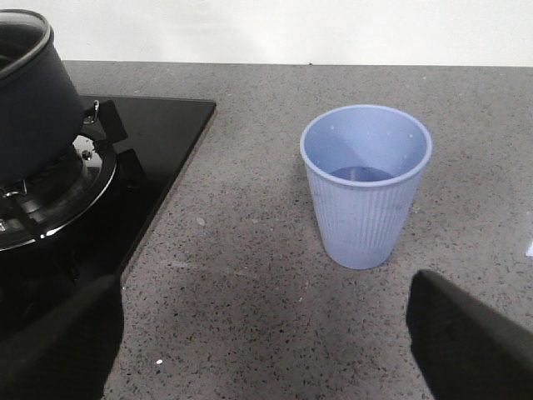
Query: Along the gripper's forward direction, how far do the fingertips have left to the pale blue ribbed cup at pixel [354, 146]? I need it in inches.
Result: ~7.6 inches
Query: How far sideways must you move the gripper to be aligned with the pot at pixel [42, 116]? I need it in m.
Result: 0.179 meters left
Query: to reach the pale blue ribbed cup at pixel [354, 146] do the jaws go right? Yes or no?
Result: yes
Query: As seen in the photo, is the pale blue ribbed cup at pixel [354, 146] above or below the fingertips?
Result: above
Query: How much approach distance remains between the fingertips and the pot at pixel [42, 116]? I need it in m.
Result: ~0.233 meters
